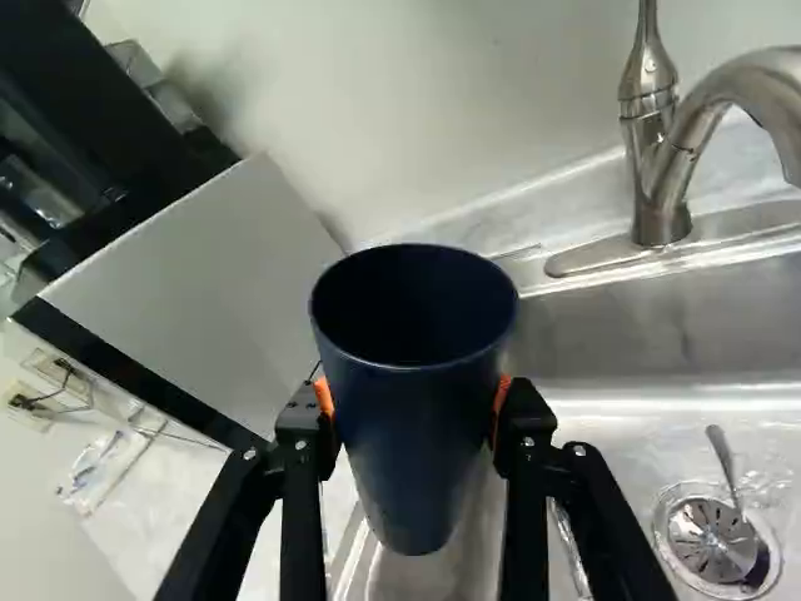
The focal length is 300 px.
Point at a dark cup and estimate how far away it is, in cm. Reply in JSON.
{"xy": [413, 319], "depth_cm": 17.1}
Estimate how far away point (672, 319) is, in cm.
35.1
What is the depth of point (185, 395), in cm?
34.1
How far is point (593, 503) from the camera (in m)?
0.098
